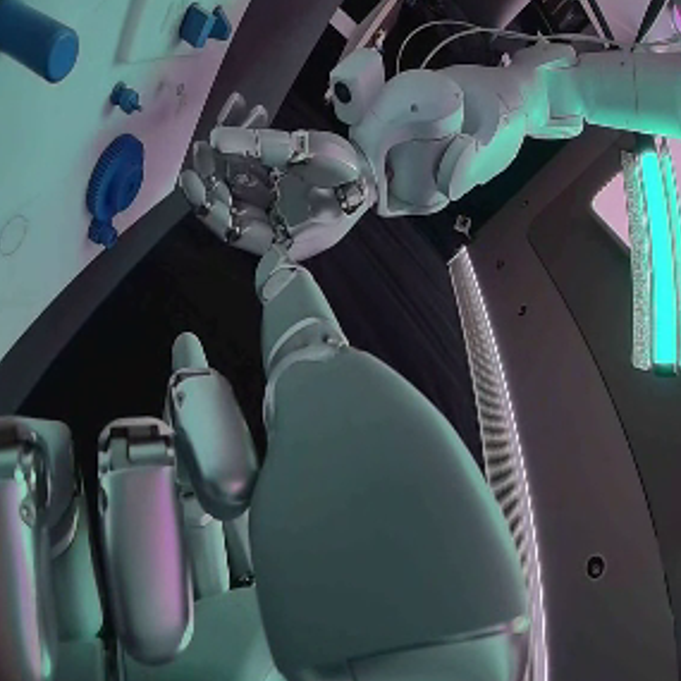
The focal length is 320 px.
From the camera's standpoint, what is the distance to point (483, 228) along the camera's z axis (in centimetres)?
288.1

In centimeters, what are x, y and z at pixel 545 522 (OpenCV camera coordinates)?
(103.2, 65.5, 131.7)

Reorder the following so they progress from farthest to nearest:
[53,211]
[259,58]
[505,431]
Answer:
[505,431] → [259,58] → [53,211]

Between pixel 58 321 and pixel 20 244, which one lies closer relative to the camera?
pixel 20 244

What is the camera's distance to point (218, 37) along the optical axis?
208 mm

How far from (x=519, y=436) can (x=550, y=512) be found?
420 mm

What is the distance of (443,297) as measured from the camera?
8.096ft

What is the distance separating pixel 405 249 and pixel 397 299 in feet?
2.113

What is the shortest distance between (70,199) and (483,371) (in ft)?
7.576

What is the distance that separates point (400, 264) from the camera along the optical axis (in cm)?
204.2

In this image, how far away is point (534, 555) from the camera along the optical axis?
1.270m

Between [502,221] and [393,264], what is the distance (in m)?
1.449

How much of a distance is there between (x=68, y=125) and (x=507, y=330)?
2394 mm

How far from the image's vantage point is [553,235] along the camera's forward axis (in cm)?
212.4

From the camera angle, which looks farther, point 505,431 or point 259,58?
point 505,431

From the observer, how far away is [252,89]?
1.464 feet

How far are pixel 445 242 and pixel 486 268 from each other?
0.442 metres

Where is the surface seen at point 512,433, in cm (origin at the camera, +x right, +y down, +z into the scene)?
(101.6, 39.9, 173.1)

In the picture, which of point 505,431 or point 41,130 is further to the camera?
point 505,431

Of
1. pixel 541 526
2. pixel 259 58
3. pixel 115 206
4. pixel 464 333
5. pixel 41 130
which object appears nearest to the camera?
pixel 41 130

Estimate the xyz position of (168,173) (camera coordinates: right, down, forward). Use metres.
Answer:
(-0.195, -0.166, 0.330)

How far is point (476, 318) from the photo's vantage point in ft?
8.037

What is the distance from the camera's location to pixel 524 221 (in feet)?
8.051
